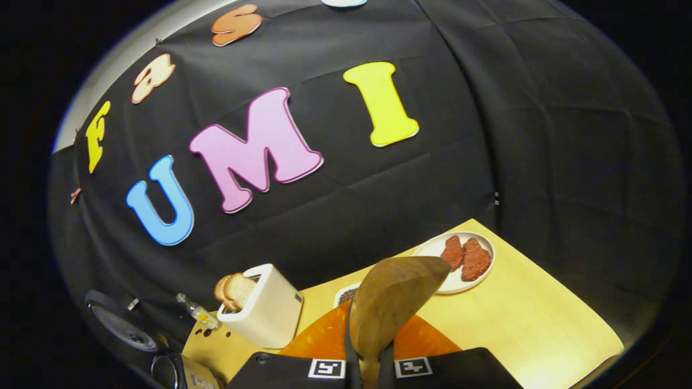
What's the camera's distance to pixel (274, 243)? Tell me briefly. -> Pixel (274, 243) sits 65.2 centimetres from the camera.
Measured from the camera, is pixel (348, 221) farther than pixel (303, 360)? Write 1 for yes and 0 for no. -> 1
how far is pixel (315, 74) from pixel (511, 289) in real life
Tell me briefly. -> As the crow flies, pixel (511, 289) to pixel (315, 74) is 79.4 centimetres.
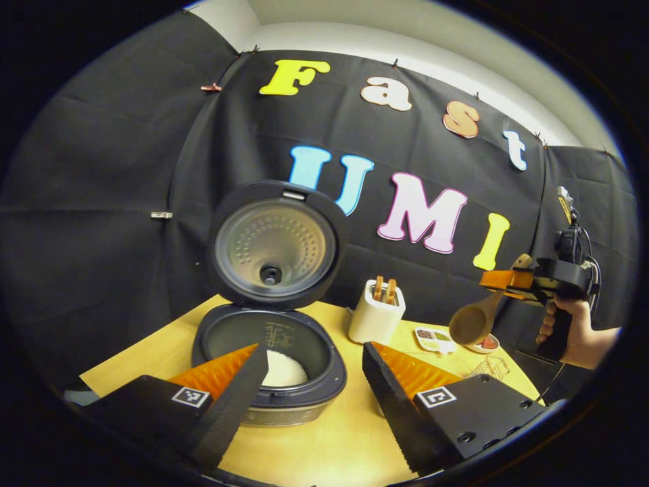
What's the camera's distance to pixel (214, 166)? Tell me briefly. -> Pixel (214, 166) sits 77.8 centimetres from the camera.
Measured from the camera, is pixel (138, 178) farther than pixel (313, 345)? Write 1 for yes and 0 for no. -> 1
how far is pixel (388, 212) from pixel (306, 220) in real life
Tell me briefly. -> As the crow flies, pixel (306, 220) to pixel (388, 212) is 54.2 centimetres.
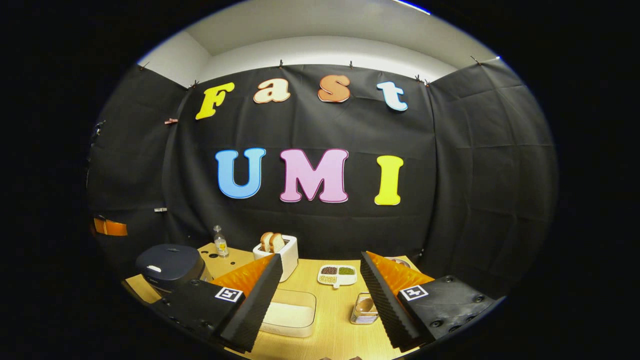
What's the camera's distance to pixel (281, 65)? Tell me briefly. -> Pixel (281, 65) sits 84.0 centimetres from the camera.
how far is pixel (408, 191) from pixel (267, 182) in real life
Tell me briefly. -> As the crow flies, pixel (267, 182) to pixel (408, 191) is 81.2 centimetres.
